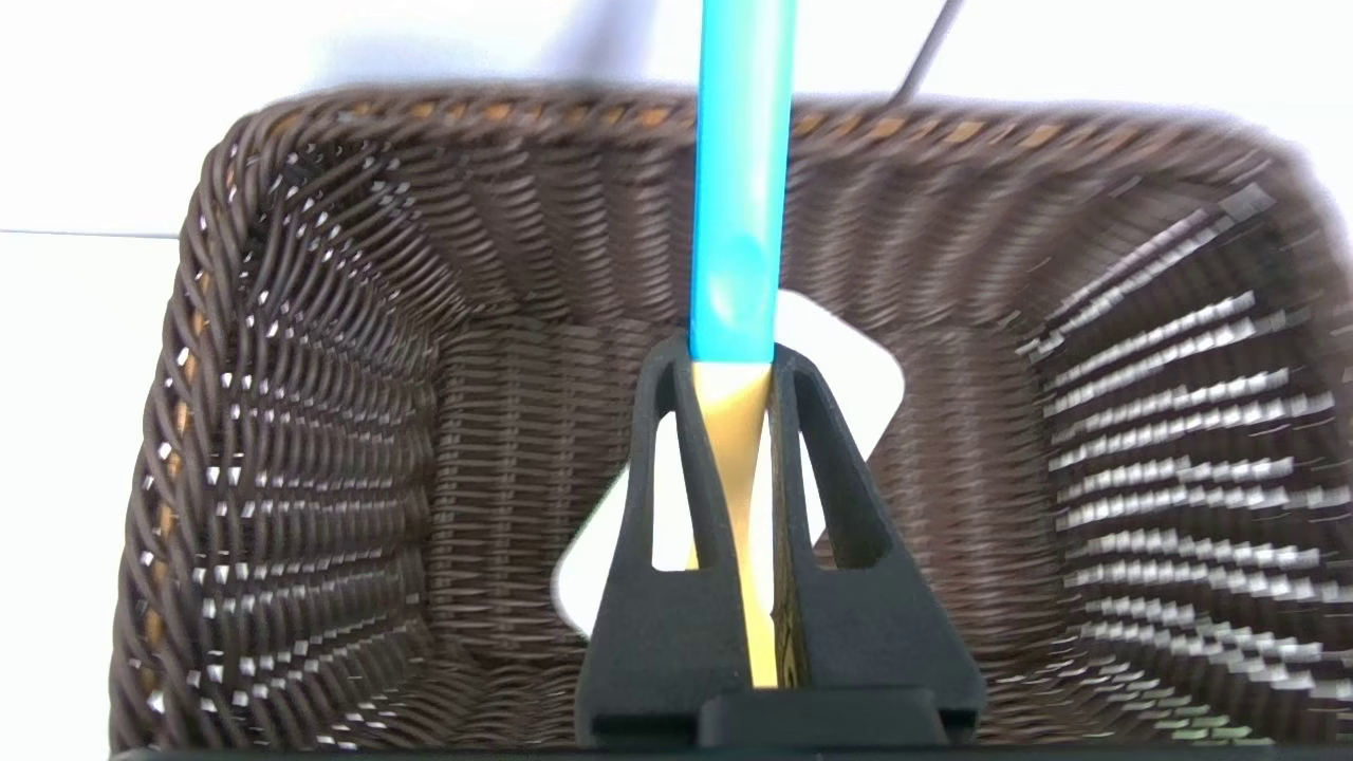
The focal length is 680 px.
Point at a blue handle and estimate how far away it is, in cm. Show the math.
Pixel: (735, 197)
Endpoints: (696, 178), (784, 182)
Apparent size = sqrt((784 - 696)**2 + (182 - 178)**2) = 88 px
Physical size ~ 1.4 cm
Distance from the camera = focal length * physical size / apparent size = 680 * 1.4 / 88 = 10.8 cm
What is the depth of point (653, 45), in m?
0.176
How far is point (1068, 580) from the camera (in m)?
0.248
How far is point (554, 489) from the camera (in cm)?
25.6
